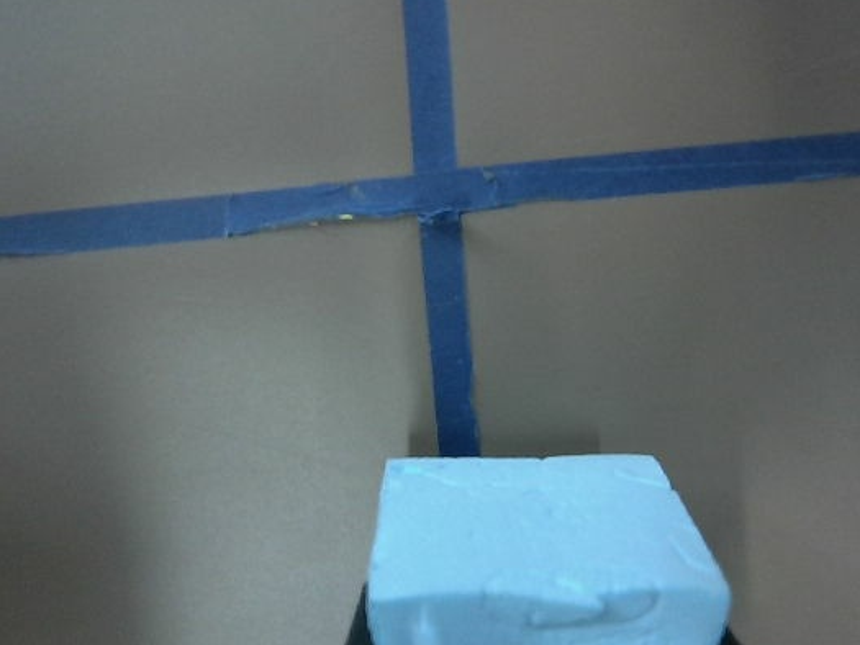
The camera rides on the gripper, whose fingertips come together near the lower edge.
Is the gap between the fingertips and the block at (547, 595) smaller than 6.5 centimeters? Yes
